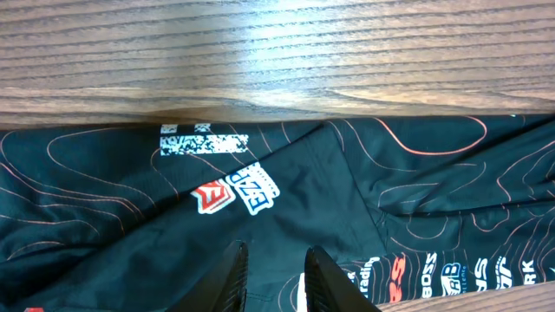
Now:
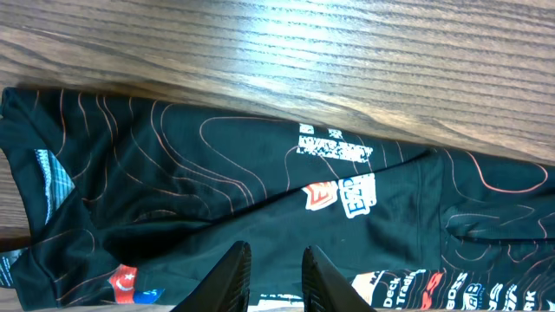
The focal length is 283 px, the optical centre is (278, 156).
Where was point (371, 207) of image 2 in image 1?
[274, 199]
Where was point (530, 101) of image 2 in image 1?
[437, 48]
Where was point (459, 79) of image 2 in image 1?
[339, 41]
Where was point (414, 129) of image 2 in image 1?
[307, 105]
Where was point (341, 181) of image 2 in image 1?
[228, 177]
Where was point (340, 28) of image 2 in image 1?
[180, 17]
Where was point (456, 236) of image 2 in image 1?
[398, 214]
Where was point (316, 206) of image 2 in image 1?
[212, 209]
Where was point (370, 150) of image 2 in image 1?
[246, 137]
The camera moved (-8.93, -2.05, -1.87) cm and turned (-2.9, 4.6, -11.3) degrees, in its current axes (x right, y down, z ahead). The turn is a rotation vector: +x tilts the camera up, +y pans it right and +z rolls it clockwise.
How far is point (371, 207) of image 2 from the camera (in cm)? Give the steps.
Match in image 1: (274, 199)
Lens distortion: small
Without the rotation = (274, 199) rotated by (2.9, -4.6, 11.3) degrees = (244, 181)
Disparity in x = 244 - 371 = -127 px
Pixels from centre = 244 - 278 = -34 px
Depth = (focal length * move right - pixels from centre * move ahead) / disparity = (283 * (-8.93) - (-34) * (-1.87)) / (-127) = (-2527.19 - 63.58) / (-127) = -2590.77 / (-127) = 20.4 cm
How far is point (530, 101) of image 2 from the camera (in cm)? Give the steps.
Match in image 1: (437, 48)
Lens distortion: small
Without the rotation = (437, 48) rotated by (2.9, -4.6, 11.3) degrees = (430, 67)
Disparity in x = 430 - 530 = -100 px
Pixels from centre = 430 - 278 = 152 px
Depth = (focal length * move right - pixels from centre * move ahead) / disparity = (283 * (-8.93) - 152 * (-1.87)) / (-100) = (-2527.19 - (-284.24)) / (-100) = -2242.95 / (-100) = 22.4 cm
